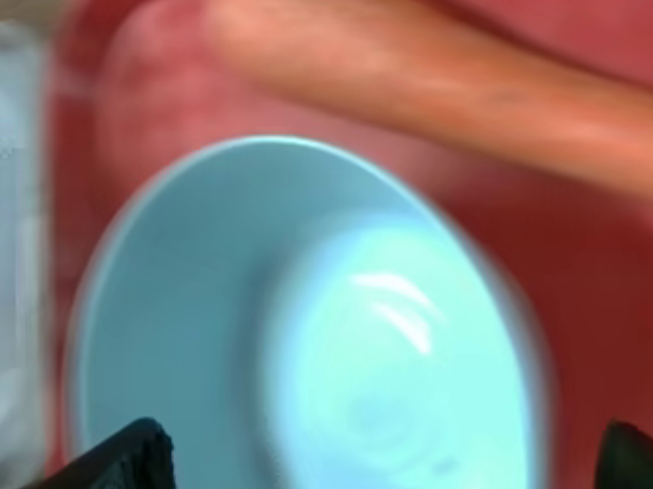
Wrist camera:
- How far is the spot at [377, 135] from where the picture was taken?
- Approx. 170mm
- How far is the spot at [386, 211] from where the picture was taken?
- Approx. 154mm
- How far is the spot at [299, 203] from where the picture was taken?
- Approx. 156mm
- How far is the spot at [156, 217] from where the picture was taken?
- Approx. 150mm
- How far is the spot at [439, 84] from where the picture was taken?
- Approx. 132mm
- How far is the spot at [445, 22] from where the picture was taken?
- Approx. 135mm
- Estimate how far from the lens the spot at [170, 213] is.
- Approx. 150mm
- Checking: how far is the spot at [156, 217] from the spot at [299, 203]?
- Approx. 33mm
